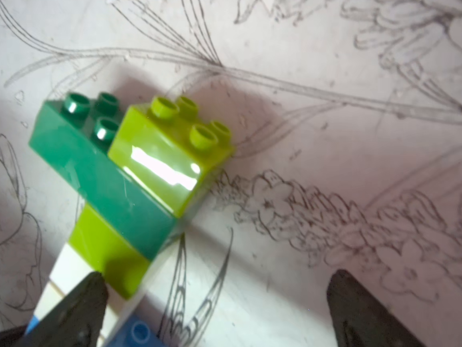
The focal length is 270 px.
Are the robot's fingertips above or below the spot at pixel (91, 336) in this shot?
above
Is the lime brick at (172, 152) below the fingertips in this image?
no
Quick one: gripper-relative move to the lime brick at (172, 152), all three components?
0.6 in to the left, 1.8 in up, 0.4 in forward
